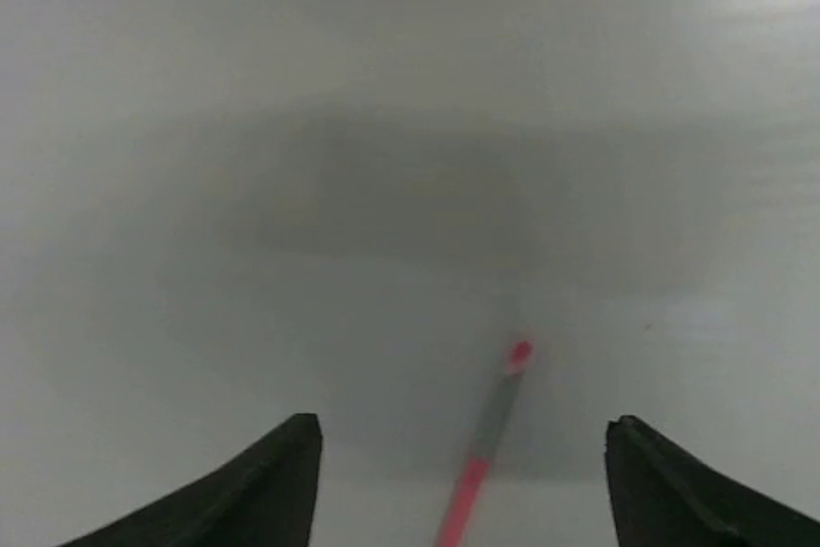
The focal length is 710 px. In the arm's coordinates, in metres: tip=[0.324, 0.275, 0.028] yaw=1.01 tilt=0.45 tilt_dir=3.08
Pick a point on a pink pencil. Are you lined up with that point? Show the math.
Pink pencil: pixel (495, 412)
Going straight down, the gripper lands at: (501, 327)
Offset right in the image: about -0.001 m
Offset up in the image: about -0.027 m
Image right, in the arm's axes = (cos(yaw), sin(yaw)) = (cos(1.01), sin(1.01)) = (0.532, 0.847)
Image up, in the arm's axes = (-sin(yaw), cos(yaw)) = (-0.847, 0.532)
Move = offset right * image right + offset up * image up = -0.001 * (0.532, 0.847) + (-0.027) * (-0.847, 0.532) = (0.022, -0.015) m
New position = tip + move = (0.324, 0.275) + (0.022, -0.015) = (0.346, 0.260) m
Length of the move = sqrt(0.022^2 + (-0.015)^2) = 0.027 m
Lined up (within 0.02 m)? 0.027 >= 0.02, so no
